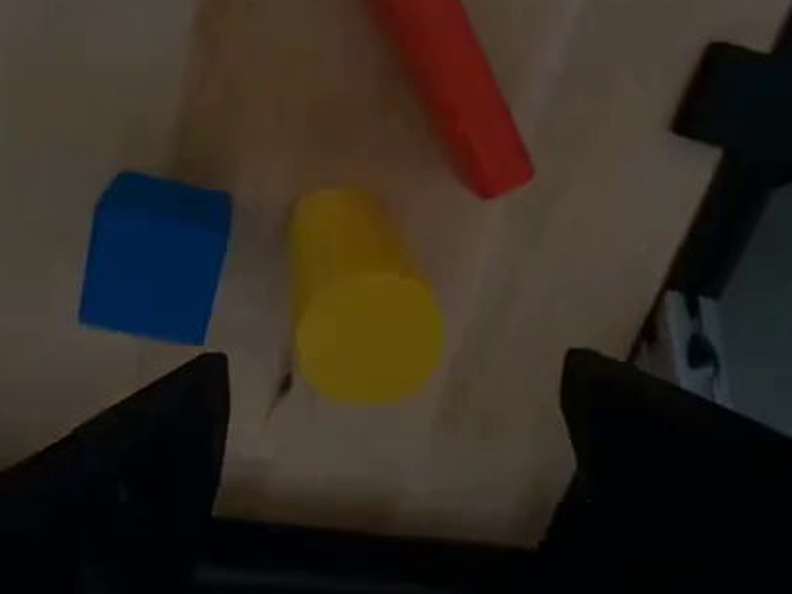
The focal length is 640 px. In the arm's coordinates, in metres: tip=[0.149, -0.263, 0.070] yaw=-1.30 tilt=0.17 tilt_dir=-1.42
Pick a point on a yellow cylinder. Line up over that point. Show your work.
Yellow cylinder: pixel (368, 335)
Where the gripper would land: (386, 349)
Error right in the image: about -0.004 m
Error up in the image: about 0.003 m
Image right, in the arm's axes = (cos(yaw), sin(yaw)) = (cos(-1.30), sin(-1.30)) = (0.267, -0.964)
Image up, in the arm's axes = (-sin(yaw), cos(yaw)) = (0.964, 0.267)
Move = error right * image right + error up * image up = -0.004 * (0.267, -0.964) + 0.003 * (0.964, 0.267) = (0.002, 0.005) m
Goal = tip + move = (0.149, -0.263) + (0.002, 0.005) = (0.151, -0.258) m
Length of the move = sqrt(0.002^2 + 0.005^2) = 0.005 m
Lined up before moving (within 0.02 m)? 0.005 < 0.02, so yes
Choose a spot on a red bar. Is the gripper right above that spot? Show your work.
Red bar: pixel (429, 4)
Where the gripper would land: (386, 349)
Error right in the image: about 0.015 m
Error up in the image: about 0.061 m
Image right, in the arm's axes = (cos(yaw), sin(yaw)) = (cos(-1.30), sin(-1.30)) = (0.267, -0.964)
Image up, in the arm's axes = (-sin(yaw), cos(yaw)) = (0.964, 0.267)
Move = error right * image right + error up * image up = 0.015 * (0.267, -0.964) + 0.061 * (0.964, 0.267) = (0.063, 0.002) m
Goal = tip + move = (0.149, -0.263) + (0.063, 0.002) = (0.212, -0.261) m
Length of the move = sqrt(0.063^2 + 0.002^2) = 0.063 m
Lined up (within 0.02 m)? 0.063 >= 0.02, so no
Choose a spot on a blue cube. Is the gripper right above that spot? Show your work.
Blue cube: pixel (161, 219)
Where the gripper would land: (386, 349)
Error right in the image: about -0.043 m
Error up in the image: about 0.018 m
Image right, in the arm's axes = (cos(yaw), sin(yaw)) = (cos(-1.30), sin(-1.30)) = (0.267, -0.964)
Image up, in the arm's axes = (-sin(yaw), cos(yaw)) = (0.964, 0.267)
Move = error right * image right + error up * image up = -0.043 * (0.267, -0.964) + 0.018 * (0.964, 0.267) = (0.006, 0.046) m
Goal = tip + move = (0.149, -0.263) + (0.006, 0.046) = (0.155, -0.217) m
Length of the move = sqrt(0.006^2 + 0.046^2) = 0.046 m
Lined up (within 0.02 m)? 0.046 >= 0.02, so no
